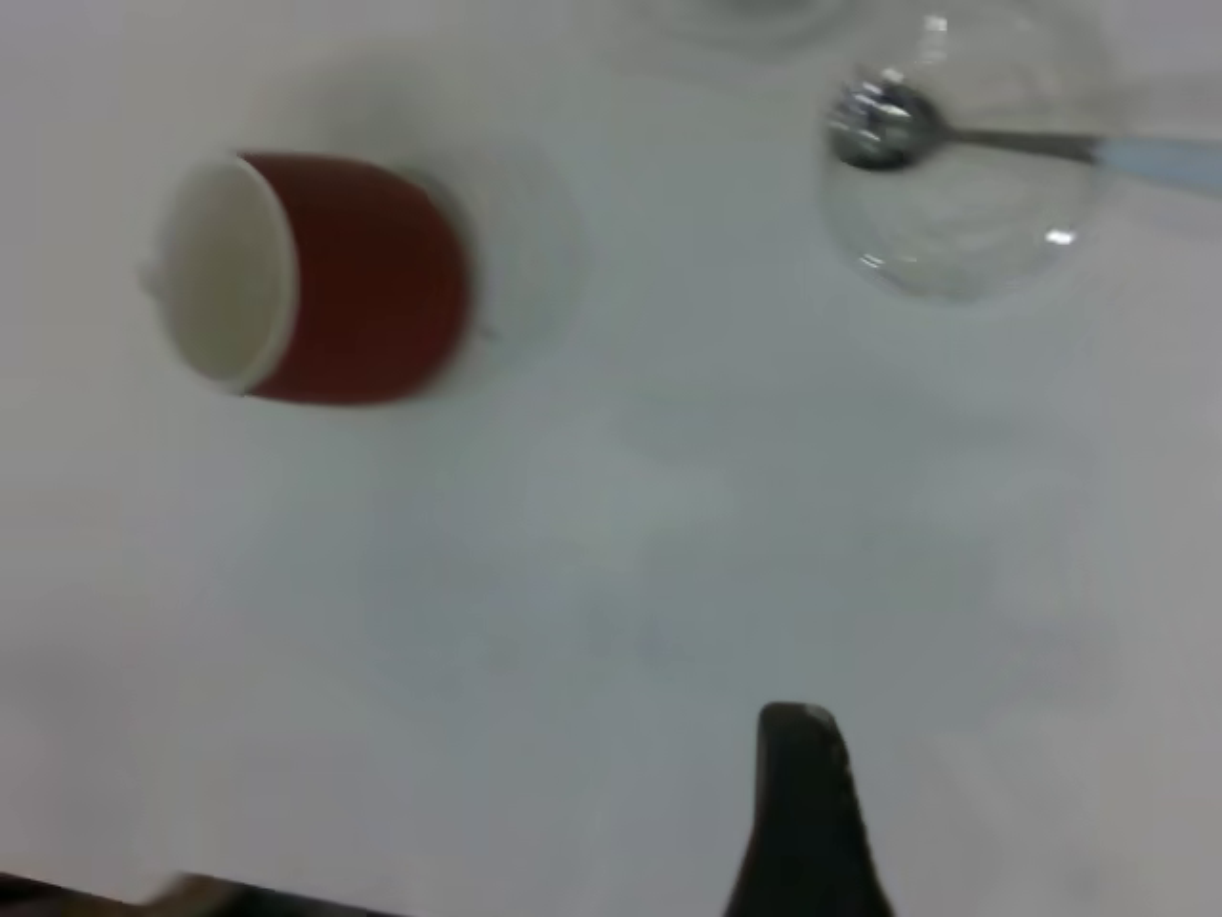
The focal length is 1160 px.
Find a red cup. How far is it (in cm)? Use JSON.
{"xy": [325, 279], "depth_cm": 39.0}
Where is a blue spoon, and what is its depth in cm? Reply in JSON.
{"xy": [896, 125], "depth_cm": 36.0}
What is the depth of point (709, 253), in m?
0.40
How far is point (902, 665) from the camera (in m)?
0.37
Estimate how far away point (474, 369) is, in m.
0.46
